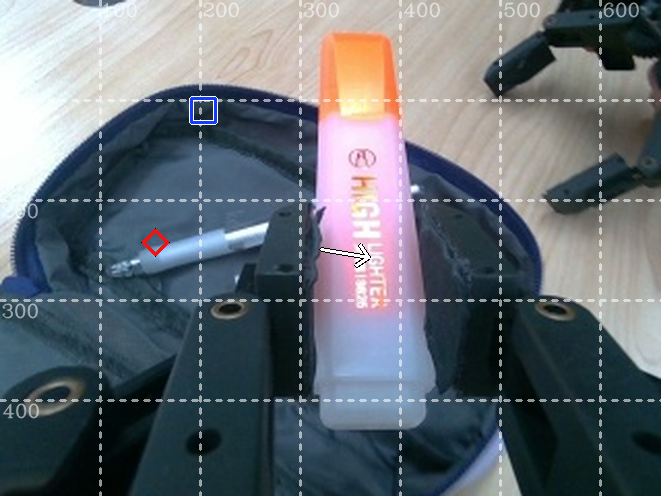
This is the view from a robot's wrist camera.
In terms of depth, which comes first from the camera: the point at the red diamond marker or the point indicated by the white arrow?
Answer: The point indicated by the white arrow
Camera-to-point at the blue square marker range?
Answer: About 22.6 cm
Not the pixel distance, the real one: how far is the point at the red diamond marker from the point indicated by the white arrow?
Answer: About 13.9 cm
